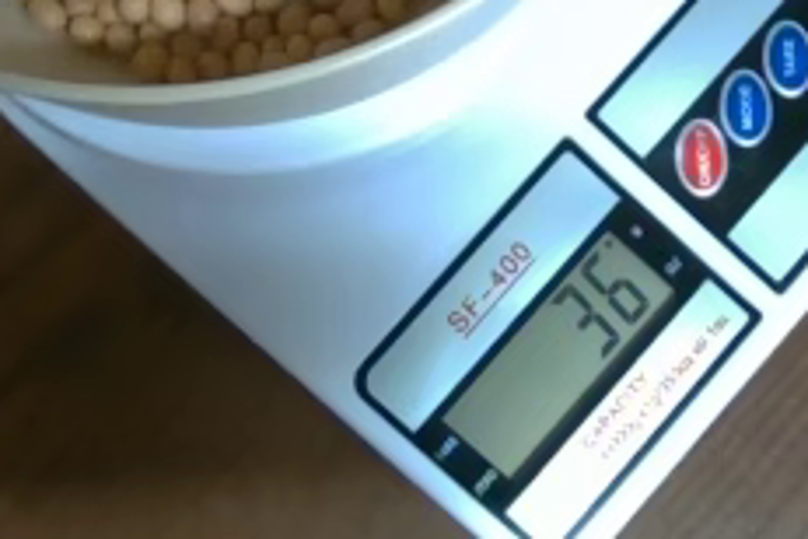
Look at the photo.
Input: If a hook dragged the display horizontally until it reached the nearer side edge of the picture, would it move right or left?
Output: Right.
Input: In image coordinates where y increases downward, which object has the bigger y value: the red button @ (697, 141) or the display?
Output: The display.
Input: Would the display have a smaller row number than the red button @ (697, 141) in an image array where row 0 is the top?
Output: No.
